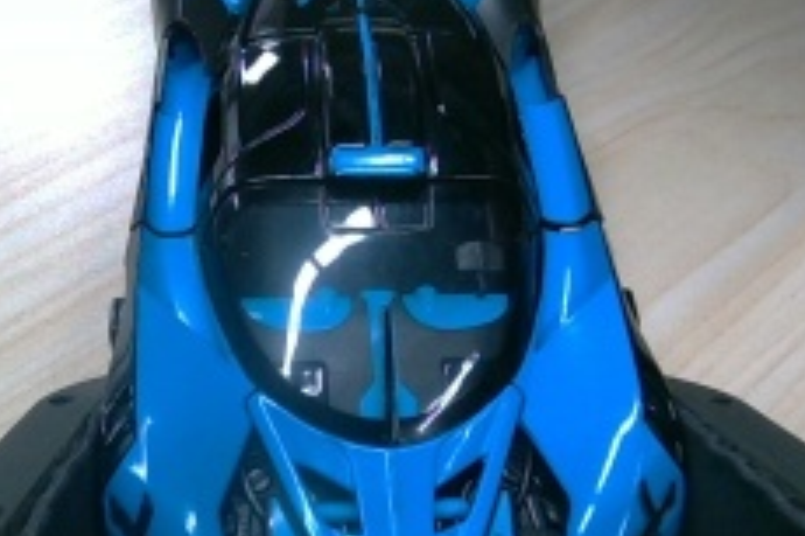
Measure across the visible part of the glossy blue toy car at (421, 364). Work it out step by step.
True size ~ 5.8 cm
Endpoints: (113, 364), (652, 364)
Size in the image = 652 - 113 = 539 px
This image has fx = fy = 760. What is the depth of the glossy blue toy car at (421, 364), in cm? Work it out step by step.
Depth = focal length * true size / size in the image = 760 * 5.8 / 539 = 8.2 cm
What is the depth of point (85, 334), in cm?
12.3
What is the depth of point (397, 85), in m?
0.087
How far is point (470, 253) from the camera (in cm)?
8.2
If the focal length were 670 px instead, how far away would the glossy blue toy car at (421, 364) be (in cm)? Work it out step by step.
Depth = focal length * true size / size in the image = 670 * 5.8 / 539 = 7.2 cm
